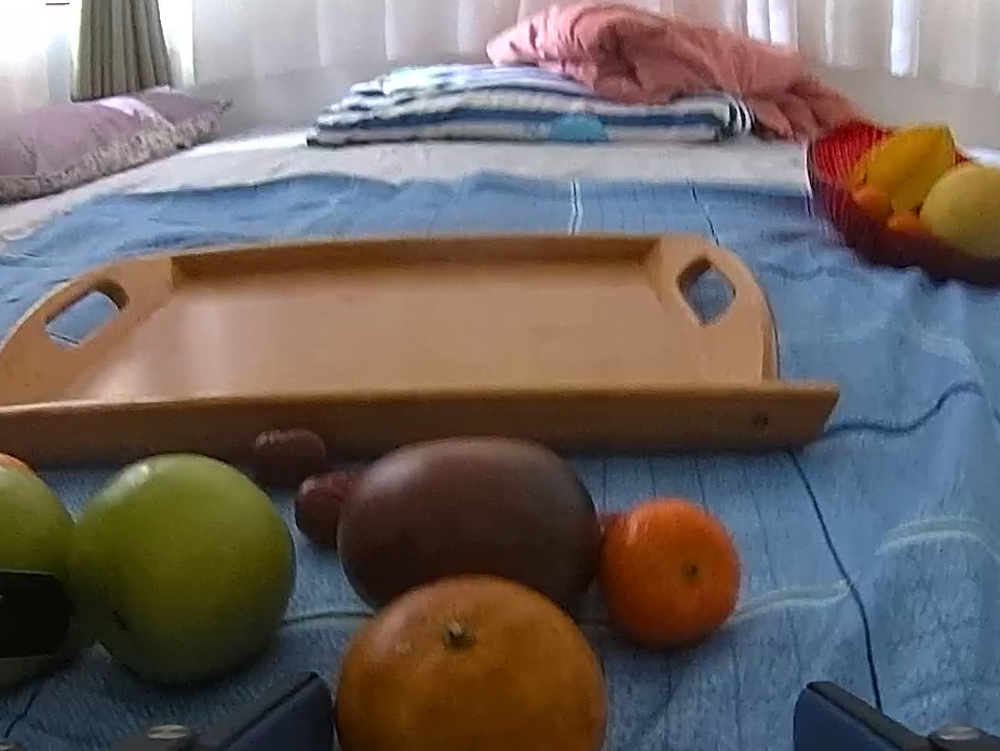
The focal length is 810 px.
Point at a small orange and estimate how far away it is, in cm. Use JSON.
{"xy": [666, 568], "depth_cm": 18.8}
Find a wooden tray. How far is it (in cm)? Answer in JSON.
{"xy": [558, 339], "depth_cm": 37.6}
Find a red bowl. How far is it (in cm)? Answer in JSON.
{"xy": [846, 145], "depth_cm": 62.8}
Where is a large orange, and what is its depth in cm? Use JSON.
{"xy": [468, 710], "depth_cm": 13.4}
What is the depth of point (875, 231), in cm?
55.3
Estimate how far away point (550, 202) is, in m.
0.66
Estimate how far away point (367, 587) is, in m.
0.20
